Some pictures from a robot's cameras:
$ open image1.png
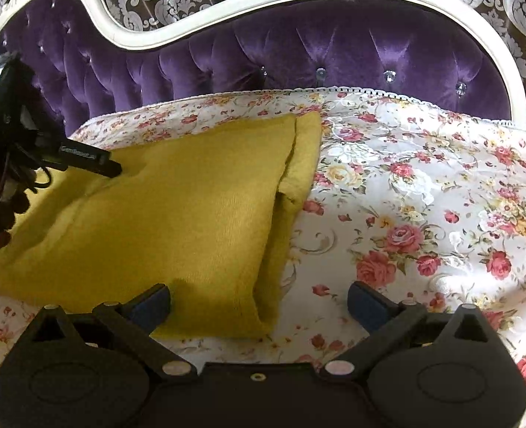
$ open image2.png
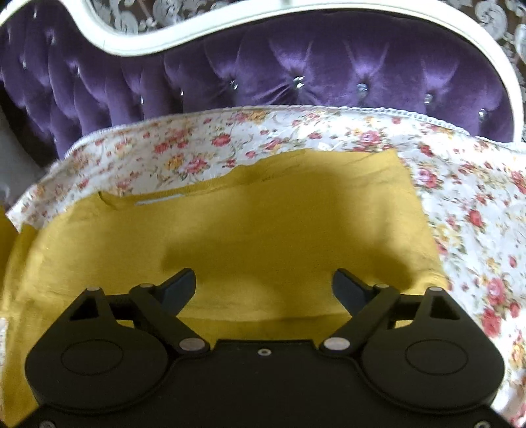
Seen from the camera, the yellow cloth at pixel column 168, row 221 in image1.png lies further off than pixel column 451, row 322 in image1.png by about 0.120 meters.
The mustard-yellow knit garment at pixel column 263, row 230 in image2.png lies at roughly 0.190 meters from the camera.
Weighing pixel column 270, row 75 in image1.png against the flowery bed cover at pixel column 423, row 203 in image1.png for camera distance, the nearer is the flowery bed cover at pixel column 423, row 203 in image1.png.
